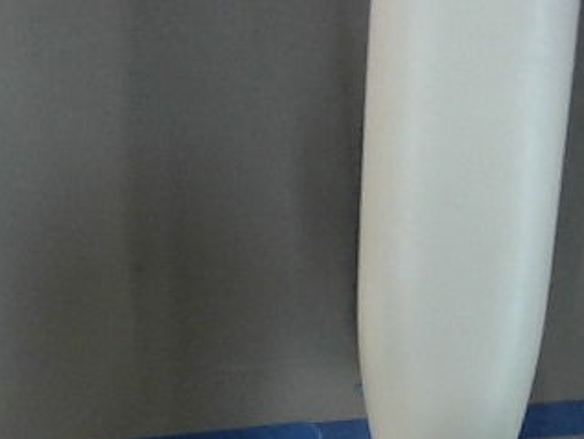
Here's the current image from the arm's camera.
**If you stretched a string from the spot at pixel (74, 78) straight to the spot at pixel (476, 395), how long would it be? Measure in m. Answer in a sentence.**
The direct distance between the spot at pixel (74, 78) and the spot at pixel (476, 395) works out to 0.122m.

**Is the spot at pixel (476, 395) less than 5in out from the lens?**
nope

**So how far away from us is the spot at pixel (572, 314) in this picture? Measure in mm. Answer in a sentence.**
Looking through the camera, the spot at pixel (572, 314) is about 214mm away.

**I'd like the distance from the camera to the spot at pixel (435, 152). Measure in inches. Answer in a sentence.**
The estimated depth of the spot at pixel (435, 152) from the camera is 6.1in.

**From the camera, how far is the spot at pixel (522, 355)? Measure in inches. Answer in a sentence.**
From where the picture was taken, the spot at pixel (522, 355) is about 6.4in away.

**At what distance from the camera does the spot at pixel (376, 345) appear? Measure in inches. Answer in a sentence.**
The camera is separated from the spot at pixel (376, 345) by 6.5in.

